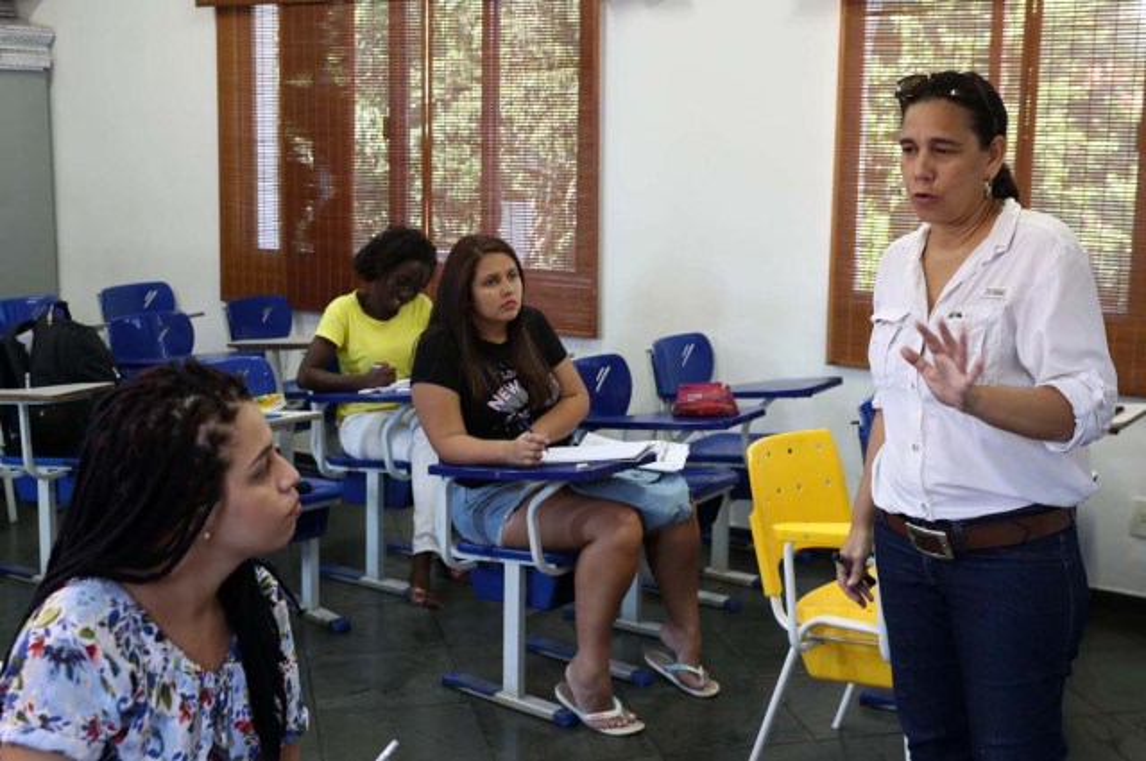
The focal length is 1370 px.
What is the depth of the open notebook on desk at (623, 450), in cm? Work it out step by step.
Endpoints: (544, 451), (686, 462)
True span ~ 37.2 cm
Apparent span = sqrt((686 - 544)**2 + (462 - 451)**2) = 142 px
Depth = focal length * true span / apparent span = 1370 * 37.2 / 142 = 358.9 cm
